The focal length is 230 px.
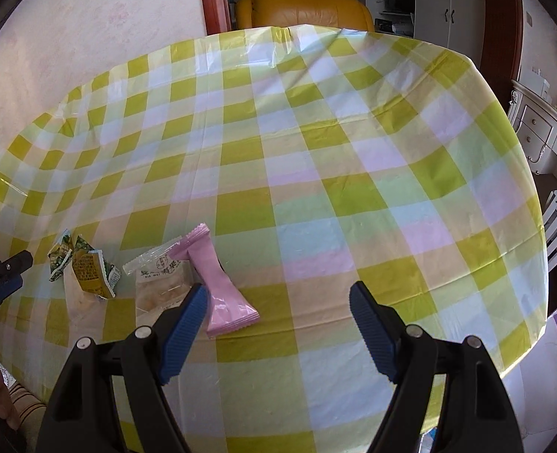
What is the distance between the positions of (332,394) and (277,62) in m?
0.529

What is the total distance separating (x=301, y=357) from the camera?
0.134 m

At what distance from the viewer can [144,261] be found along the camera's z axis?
6.76 inches

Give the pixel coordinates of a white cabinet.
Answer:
[541, 132]

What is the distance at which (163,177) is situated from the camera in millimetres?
272

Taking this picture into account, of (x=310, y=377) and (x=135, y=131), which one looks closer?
(x=310, y=377)

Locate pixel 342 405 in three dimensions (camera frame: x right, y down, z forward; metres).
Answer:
(0.041, 0.114, 0.109)

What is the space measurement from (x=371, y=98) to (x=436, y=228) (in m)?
0.225

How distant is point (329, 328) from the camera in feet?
0.475

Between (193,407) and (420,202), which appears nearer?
(193,407)

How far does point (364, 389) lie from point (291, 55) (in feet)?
1.787

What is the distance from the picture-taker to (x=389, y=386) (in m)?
0.111

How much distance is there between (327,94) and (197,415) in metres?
0.425

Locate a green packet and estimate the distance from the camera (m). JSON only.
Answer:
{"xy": [91, 273], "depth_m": 0.140}

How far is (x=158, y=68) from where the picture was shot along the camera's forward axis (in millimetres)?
363

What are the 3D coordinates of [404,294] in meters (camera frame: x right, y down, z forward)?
(0.098, 0.053, 0.153)

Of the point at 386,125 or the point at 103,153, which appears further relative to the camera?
the point at 103,153

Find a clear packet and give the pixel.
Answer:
(163, 283)

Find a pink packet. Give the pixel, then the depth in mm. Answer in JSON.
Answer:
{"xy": [220, 287], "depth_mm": 147}

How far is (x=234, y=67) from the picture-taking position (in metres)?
0.385

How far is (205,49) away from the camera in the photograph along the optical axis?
0.362 metres

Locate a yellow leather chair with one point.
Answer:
(302,8)
